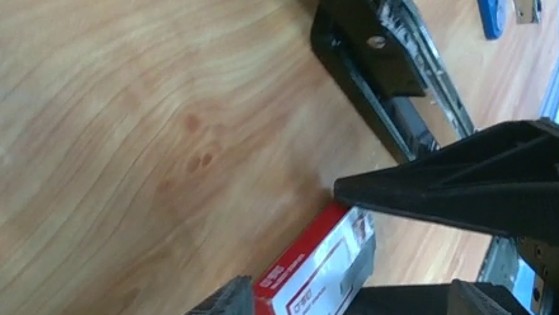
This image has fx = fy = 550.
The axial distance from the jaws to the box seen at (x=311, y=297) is 2.1 cm.
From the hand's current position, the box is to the left.
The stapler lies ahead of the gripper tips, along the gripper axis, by 8.7 cm.
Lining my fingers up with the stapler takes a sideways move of 0.9 cm to the right.
